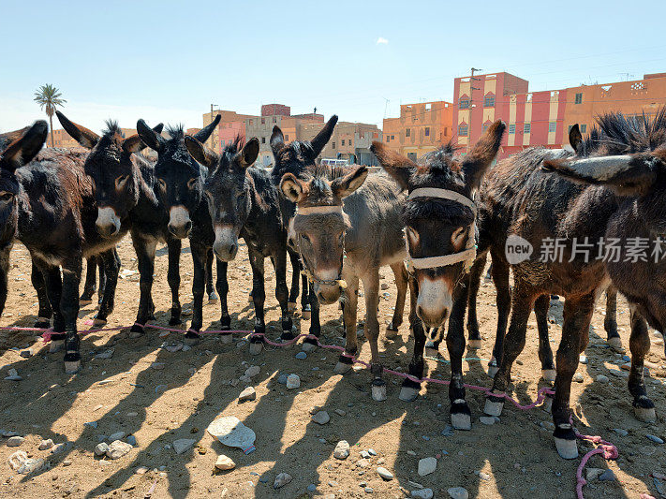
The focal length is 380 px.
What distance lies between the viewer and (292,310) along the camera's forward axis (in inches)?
262

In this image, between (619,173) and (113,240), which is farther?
(113,240)

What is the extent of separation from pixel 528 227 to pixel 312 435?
2.72 metres

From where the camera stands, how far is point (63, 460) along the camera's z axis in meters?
3.34

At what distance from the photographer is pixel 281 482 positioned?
2.94m

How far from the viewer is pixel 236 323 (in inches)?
249

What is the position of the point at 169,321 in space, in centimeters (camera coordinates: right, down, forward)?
(-270, 119, 632)

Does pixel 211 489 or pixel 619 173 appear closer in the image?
pixel 619 173

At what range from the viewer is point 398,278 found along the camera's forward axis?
5920mm

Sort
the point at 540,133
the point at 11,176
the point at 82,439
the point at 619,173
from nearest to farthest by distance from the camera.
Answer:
the point at 619,173 → the point at 82,439 → the point at 11,176 → the point at 540,133

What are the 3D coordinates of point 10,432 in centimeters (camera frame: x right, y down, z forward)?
(-309, 176, 369)

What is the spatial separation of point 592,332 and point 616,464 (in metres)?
3.35

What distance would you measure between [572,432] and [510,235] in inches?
69.9

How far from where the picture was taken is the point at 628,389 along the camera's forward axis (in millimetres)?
4221

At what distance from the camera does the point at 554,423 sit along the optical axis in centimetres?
356

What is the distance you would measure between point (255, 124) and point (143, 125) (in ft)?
163

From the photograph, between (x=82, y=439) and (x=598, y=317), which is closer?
(x=82, y=439)

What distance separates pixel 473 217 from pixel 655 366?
389 cm

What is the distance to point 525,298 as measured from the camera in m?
3.50

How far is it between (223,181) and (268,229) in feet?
3.33

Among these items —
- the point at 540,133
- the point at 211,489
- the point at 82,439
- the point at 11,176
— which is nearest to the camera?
the point at 211,489

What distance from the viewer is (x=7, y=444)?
3.54 m

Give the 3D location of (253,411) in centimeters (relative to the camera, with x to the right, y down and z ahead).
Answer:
(-83, 168, 396)
